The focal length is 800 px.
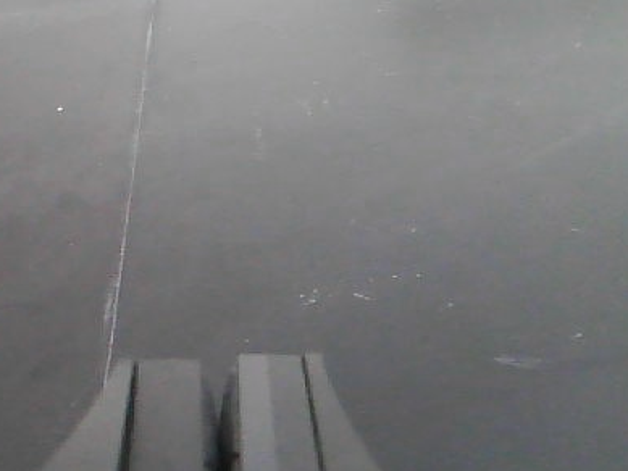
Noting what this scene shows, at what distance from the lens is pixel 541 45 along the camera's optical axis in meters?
0.491

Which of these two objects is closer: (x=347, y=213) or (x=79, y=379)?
(x=79, y=379)

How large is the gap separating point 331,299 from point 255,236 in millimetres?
55

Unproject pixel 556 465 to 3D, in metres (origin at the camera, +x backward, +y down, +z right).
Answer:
(-0.266, 0.072, 0.075)

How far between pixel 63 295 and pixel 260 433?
0.264 m

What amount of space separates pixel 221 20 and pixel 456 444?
1.252ft

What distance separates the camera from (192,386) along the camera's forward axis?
106 millimetres

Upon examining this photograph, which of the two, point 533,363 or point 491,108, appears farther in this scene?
point 491,108

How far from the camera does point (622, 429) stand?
27.6cm

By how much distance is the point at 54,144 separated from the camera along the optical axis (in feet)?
1.446

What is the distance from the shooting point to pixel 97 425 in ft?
0.312

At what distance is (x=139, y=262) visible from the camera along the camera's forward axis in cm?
35.5

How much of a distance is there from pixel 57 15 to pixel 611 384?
1.572ft

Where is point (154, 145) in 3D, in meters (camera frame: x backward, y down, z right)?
(-0.432, -0.049, -0.088)

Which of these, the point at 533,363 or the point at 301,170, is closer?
the point at 533,363

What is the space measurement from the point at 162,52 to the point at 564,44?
25.1 centimetres

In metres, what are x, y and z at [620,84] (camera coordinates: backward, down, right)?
(-0.448, -0.081, 0.162)

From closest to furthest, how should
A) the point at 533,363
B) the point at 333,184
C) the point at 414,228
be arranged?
the point at 533,363 < the point at 414,228 < the point at 333,184

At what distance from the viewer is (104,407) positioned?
9.9 cm

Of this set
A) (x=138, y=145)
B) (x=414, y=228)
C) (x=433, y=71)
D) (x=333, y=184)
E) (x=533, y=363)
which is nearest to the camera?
(x=533, y=363)

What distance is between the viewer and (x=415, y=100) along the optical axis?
0.451m

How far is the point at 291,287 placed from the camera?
0.337 m

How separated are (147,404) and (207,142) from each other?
1.115ft
